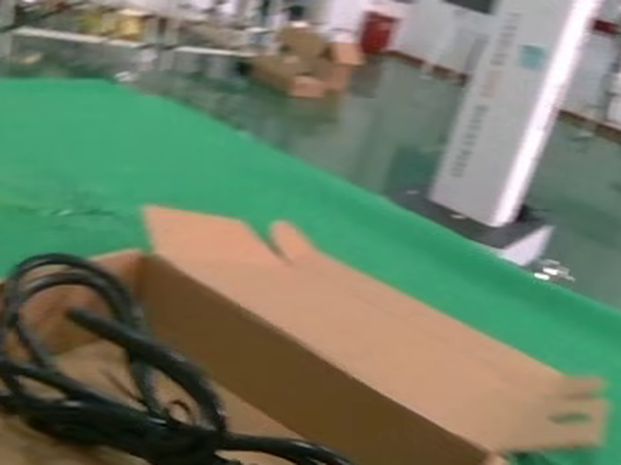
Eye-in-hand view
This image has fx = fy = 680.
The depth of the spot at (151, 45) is 486.5 centimeters.
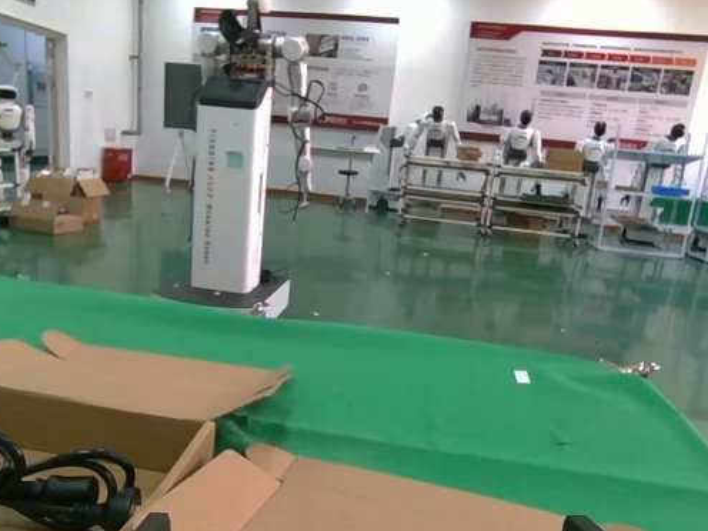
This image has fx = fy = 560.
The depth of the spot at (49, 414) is 44.7 centimeters.
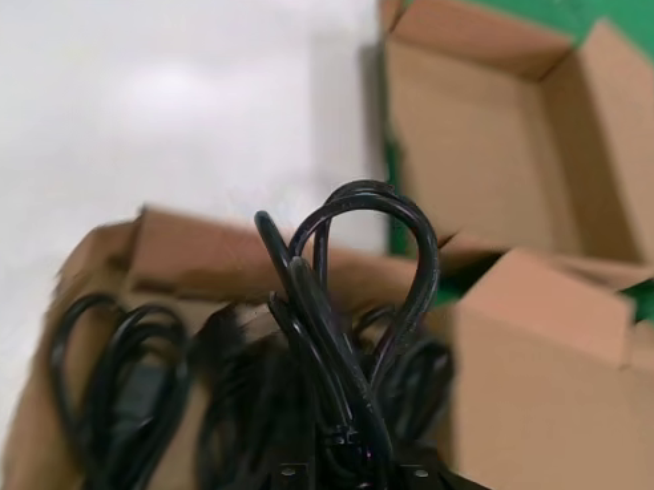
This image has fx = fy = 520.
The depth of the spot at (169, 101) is 38.3 centimeters.
